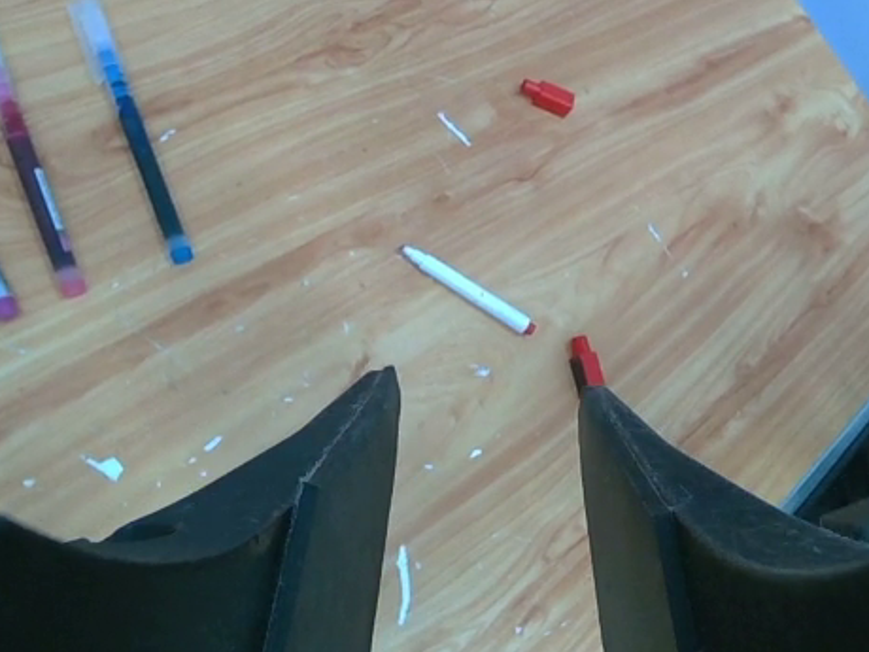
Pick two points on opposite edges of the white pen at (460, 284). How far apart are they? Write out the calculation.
Real size: about 8.4 cm
Endpoints: (401, 247), (534, 331)
Size in pixels = sqrt((534 - 401)^2 + (331 - 247)^2) = 157 px
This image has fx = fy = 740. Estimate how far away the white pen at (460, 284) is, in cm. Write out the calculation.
Depth = focal length * real size / size in pixels = 740 * 8.4 / 157 = 39.6 cm
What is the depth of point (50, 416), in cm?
29.9
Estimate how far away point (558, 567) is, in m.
0.37
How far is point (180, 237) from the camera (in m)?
0.34
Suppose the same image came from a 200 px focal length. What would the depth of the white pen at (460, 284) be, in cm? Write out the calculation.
Depth = focal length * real size / size in pixels = 200 * 8.4 / 157 = 10.7 cm
